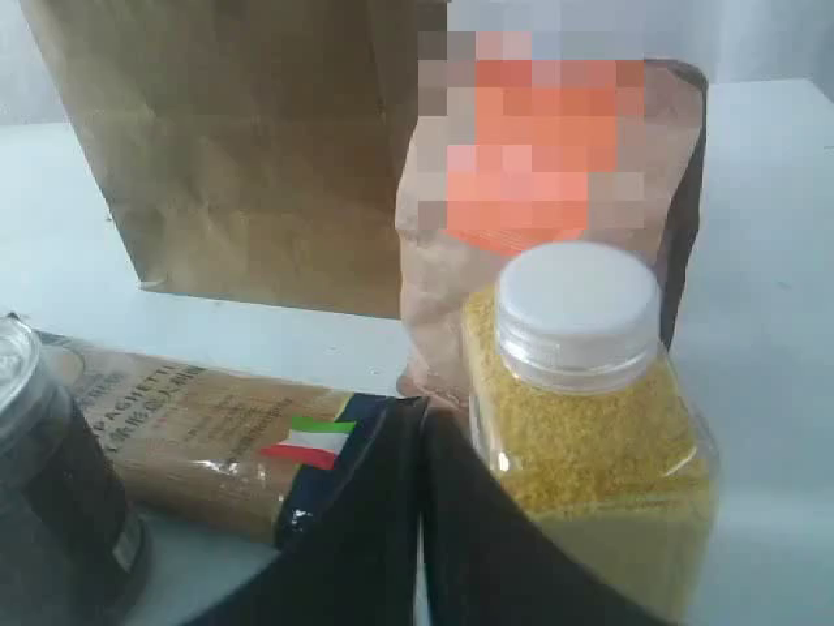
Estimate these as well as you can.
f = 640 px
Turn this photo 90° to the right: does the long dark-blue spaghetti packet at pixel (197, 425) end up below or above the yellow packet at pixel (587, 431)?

above

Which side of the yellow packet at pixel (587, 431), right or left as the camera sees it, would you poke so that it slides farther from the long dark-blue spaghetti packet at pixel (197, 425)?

left

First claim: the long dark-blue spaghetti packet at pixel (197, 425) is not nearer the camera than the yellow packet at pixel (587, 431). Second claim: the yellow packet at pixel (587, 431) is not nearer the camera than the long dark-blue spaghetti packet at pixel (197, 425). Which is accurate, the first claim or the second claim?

the first claim

